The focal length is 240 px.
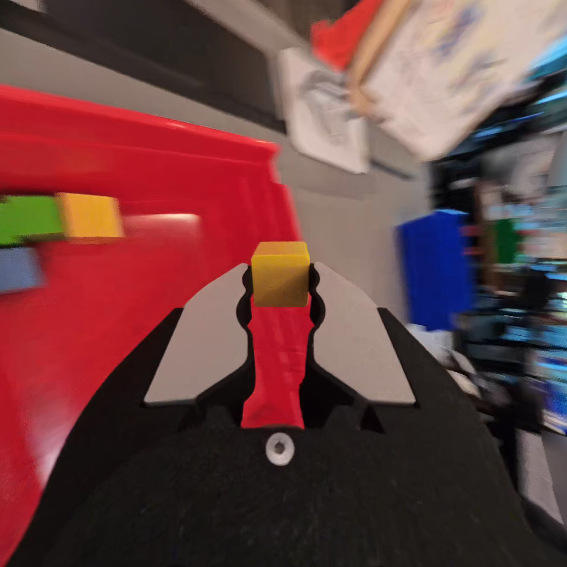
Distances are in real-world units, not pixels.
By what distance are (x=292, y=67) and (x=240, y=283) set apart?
17.45 inches

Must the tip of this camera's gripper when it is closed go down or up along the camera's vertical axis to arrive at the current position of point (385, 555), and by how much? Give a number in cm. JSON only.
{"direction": "down", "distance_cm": 5.2}

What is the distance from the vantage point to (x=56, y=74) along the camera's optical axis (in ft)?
0.627

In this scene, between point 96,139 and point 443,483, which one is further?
point 96,139

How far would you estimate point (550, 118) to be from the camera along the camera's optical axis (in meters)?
2.889

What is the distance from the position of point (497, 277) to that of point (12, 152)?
213.6 cm

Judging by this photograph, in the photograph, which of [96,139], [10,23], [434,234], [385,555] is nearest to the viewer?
[385,555]

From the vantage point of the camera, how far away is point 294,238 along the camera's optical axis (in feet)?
0.701

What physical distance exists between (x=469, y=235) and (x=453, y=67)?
72.94 inches

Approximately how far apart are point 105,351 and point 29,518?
104 mm

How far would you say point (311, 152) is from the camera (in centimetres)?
39.7

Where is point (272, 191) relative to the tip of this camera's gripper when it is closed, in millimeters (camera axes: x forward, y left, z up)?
(76, 9, 75)

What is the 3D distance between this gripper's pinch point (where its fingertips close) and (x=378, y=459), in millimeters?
108

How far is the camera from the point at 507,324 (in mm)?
3540

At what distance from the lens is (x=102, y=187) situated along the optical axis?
7.25 inches

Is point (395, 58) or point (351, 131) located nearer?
point (395, 58)

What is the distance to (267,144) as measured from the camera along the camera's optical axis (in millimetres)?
194

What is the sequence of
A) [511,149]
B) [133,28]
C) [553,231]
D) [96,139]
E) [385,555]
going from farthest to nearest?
[553,231]
[511,149]
[133,28]
[96,139]
[385,555]

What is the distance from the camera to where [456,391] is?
0.064 metres

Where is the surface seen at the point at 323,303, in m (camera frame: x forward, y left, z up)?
(0.095, -0.016, -0.008)

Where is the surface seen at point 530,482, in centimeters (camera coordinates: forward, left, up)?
(49.7, -51.6, -41.6)

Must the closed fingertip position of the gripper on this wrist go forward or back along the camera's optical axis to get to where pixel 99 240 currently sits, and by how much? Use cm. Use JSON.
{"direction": "forward", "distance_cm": 4.2}

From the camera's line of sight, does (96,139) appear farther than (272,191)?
No

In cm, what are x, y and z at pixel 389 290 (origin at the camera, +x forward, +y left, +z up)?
(56.7, -25.4, -1.7)

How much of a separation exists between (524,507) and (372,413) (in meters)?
0.715

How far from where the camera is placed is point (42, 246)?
175mm

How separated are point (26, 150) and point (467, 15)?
0.403 metres
